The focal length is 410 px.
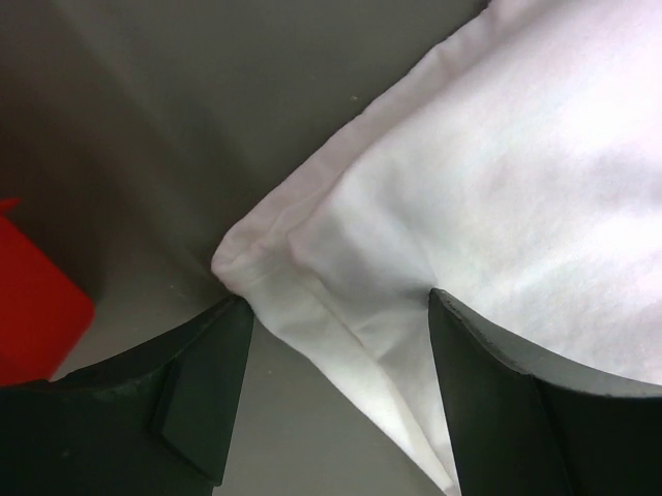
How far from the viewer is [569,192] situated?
0.14 m

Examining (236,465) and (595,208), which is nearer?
(595,208)

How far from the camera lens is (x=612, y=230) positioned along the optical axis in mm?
146

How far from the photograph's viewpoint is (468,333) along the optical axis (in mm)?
102

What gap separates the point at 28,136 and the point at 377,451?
18.0cm

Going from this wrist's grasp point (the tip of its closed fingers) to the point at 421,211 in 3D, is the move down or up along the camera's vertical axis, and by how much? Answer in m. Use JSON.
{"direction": "up", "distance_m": 0.032}

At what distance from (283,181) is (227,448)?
8.6 centimetres

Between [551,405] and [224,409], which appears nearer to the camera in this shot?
[551,405]

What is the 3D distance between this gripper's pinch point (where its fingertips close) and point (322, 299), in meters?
0.007

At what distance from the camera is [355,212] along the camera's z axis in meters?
0.13

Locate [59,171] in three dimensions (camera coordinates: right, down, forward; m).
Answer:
(-0.088, -0.025, 0.127)

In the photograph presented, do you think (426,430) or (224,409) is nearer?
(224,409)

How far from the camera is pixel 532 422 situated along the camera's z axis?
6.7 cm

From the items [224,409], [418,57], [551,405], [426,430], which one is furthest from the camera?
[426,430]

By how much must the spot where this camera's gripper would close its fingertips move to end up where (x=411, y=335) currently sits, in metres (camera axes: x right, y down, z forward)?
(0.028, 0.014, 0.004)

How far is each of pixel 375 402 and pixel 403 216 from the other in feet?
0.26

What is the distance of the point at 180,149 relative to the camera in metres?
0.13

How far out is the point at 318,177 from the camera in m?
0.14

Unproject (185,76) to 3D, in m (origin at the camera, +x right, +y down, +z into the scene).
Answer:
(-0.047, -0.054, 0.126)

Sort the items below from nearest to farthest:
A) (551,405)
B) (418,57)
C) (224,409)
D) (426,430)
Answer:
(551,405) < (224,409) < (418,57) < (426,430)

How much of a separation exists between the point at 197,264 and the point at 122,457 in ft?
0.28

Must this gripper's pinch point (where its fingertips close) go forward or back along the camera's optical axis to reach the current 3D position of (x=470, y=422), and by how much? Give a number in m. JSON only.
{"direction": "back", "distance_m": 0.049}

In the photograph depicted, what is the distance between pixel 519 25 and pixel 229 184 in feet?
0.36

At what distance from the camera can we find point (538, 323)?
0.502ft

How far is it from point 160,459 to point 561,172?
0.466 feet

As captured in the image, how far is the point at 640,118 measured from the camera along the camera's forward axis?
135 millimetres

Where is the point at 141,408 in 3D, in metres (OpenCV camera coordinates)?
(-0.033, 0.027, 0.068)
